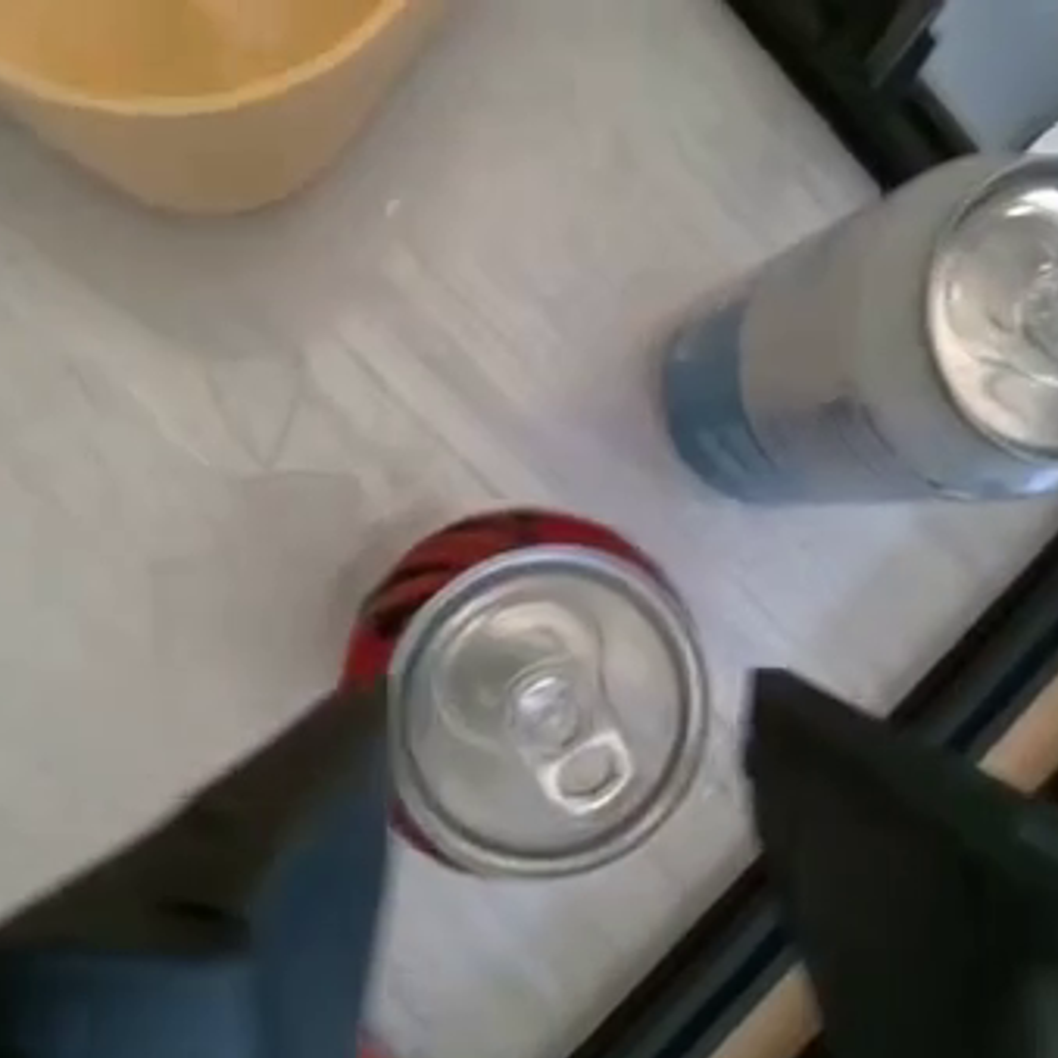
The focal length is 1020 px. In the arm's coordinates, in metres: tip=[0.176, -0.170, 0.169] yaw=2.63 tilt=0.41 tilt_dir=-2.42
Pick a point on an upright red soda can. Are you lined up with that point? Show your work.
Upright red soda can: pixel (544, 700)
Going straight down, the gripper lands at: (521, 697)
Error right in the image ≈ 0.004 m
Error up in the image ≈ 0.000 m
Image right, in the arm's axes = (cos(yaw), sin(yaw)) = (cos(2.63), sin(2.63)) = (-0.872, 0.490)
Image up, in the arm's axes = (-sin(yaw), cos(yaw)) = (-0.490, -0.872)
Move = error right · image right + error up · image up = 0.004 · (-0.872, 0.490) + 0.000 · (-0.490, -0.872) = (-0.003, 0.002) m
Goal = tip + move = (0.176, -0.170) + (-0.003, 0.002) = (0.173, -0.168) m
Distance to move = √((-0.003)² + 0.002²) = 0.004 m
Lined up (within 0.02 m)? 0.004 < 0.02, so yes
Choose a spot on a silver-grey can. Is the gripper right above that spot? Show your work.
Silver-grey can: pixel (987, 329)
Going straight down, the gripper lands at: (521, 697)
Error right in the image ≈ 0.088 m
Error up in the image ≈ 0.061 m
Image right, in the arm's axes = (cos(yaw), sin(yaw)) = (cos(2.63), sin(2.63)) = (-0.872, 0.490)
Image up, in the arm's axes = (-sin(yaw), cos(yaw)) = (-0.490, -0.872)
Move = error right · image right + error up · image up = 0.088 · (-0.872, 0.490) + 0.061 · (-0.490, -0.872) = (-0.107, -0.010) m
Goal = tip + move = (0.176, -0.170) + (-0.107, -0.010) = (0.069, -0.180) m
Distance to move = √((-0.107)² + (-0.010)²) = 0.107 m
Lined up (within 0.02 m)? 0.107 ≥ 0.02, so no
